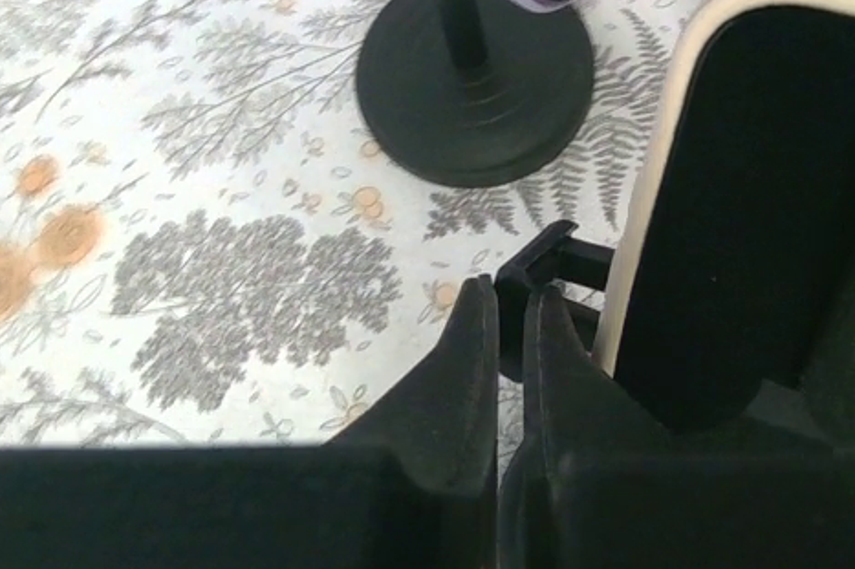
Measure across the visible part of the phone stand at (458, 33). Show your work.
Actual size ≈ 10.4 cm
Edges: (376, 19), (592, 57)
Apparent size = √((592 - 376)² + (57 - 19)²) = 219 px
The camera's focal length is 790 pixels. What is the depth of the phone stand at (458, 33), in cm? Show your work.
Depth = focal length × actual size / apparent size = 790 × 10.4 / 219 = 37.5 cm
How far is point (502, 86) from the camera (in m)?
0.350
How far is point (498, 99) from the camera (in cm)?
34.9
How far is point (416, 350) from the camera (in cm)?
33.2
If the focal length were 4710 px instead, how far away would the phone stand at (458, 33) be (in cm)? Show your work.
Depth = focal length × actual size / apparent size = 4710 × 10.4 / 219 = 223.7 cm
